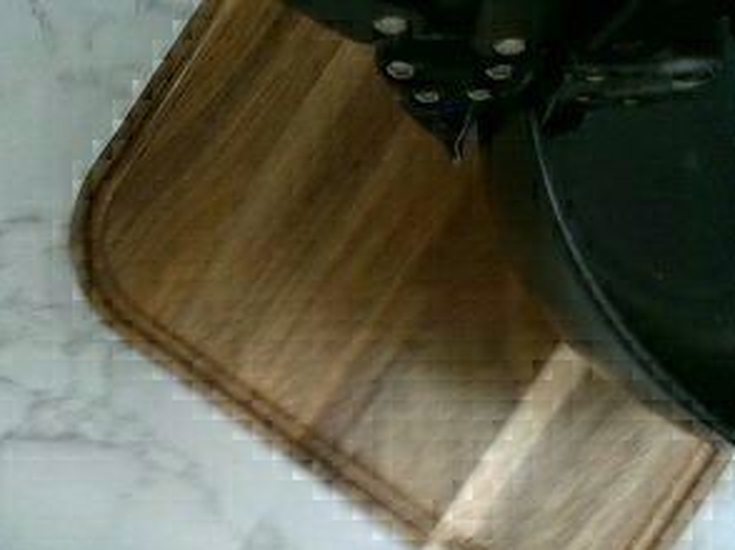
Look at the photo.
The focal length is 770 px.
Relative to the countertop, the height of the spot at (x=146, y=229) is 1.6 cm.
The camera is 36.5 cm above the countertop.
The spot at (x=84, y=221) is 1.6 cm above the countertop.
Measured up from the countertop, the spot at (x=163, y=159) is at 1.5 cm.
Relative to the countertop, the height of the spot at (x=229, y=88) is 1.5 cm.
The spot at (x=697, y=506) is 1.8 cm above the countertop.
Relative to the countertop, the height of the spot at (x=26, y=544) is 0.0 cm.
